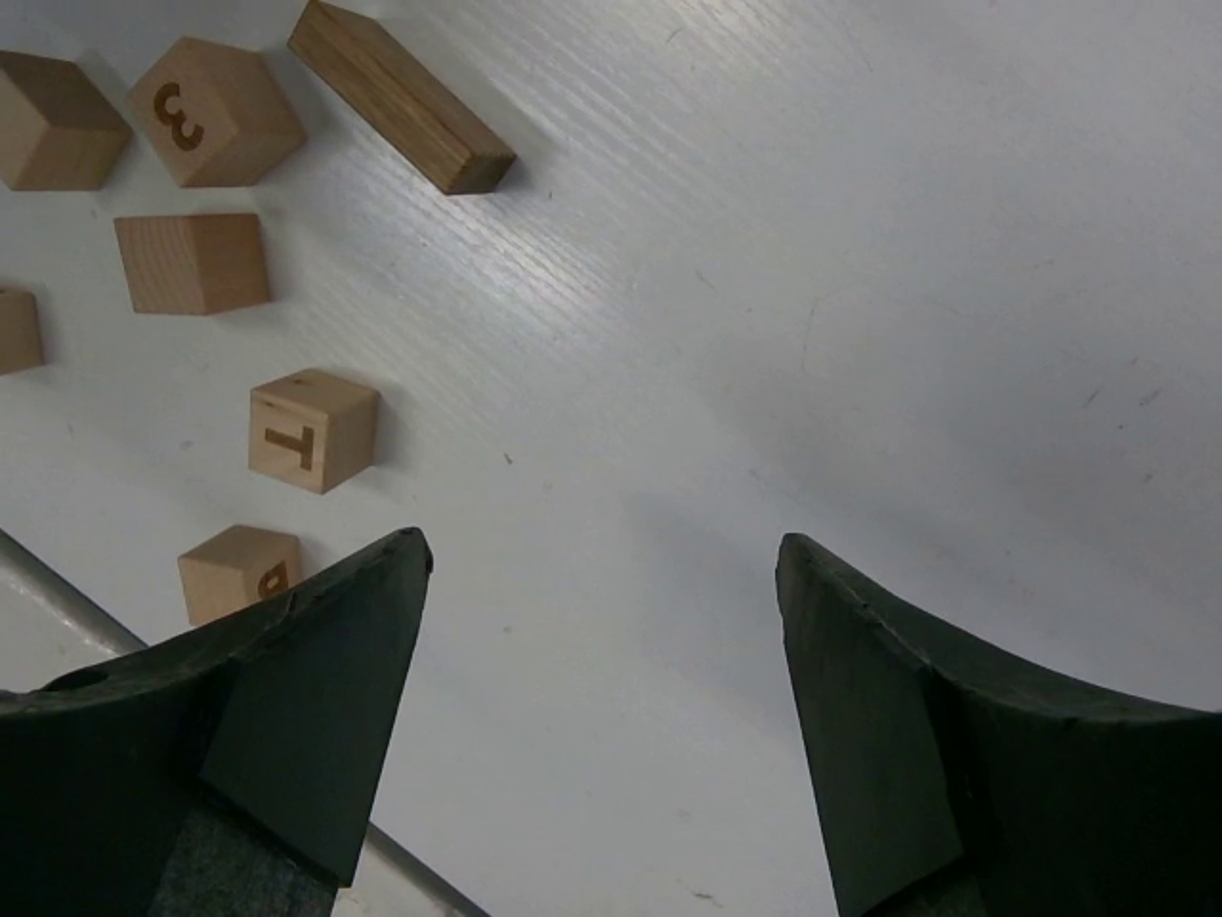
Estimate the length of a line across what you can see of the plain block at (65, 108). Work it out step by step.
Actual span ≈ 4.1 cm
Edges: (65, 62), (65, 190)
Span in pixels = 190 - 62 = 128 px
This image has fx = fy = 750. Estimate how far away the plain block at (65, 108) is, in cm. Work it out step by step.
Depth = focal length × actual span / span in pixels = 750 × 4.1 / 128 = 24.0 cm
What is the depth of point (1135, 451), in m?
0.204
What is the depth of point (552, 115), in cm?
21.5
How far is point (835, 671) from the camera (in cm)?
10.5
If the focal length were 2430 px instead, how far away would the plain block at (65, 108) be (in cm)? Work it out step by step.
Depth = focal length × actual span / span in pixels = 2430 × 4.1 / 128 = 77.8 cm
